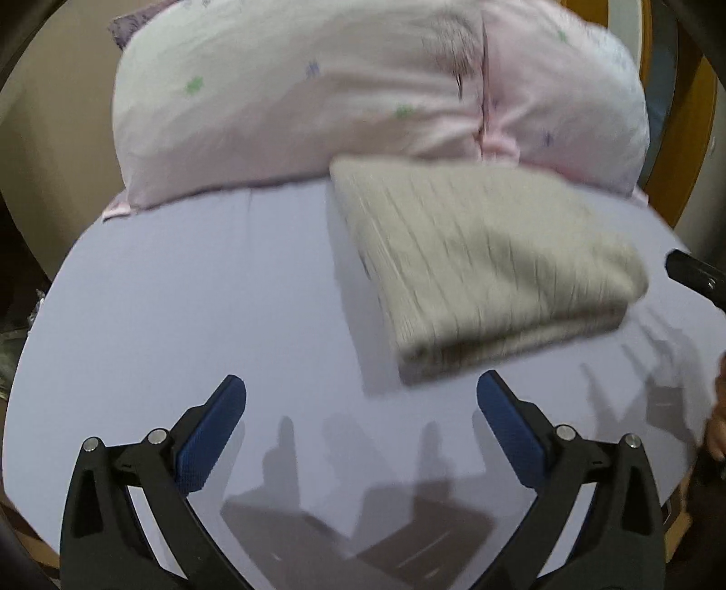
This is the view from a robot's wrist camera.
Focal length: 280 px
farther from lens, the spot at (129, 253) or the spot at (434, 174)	The spot at (129, 253)
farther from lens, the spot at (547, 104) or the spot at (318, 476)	The spot at (547, 104)
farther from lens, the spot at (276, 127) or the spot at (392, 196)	The spot at (276, 127)
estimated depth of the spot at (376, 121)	24.8 centimeters
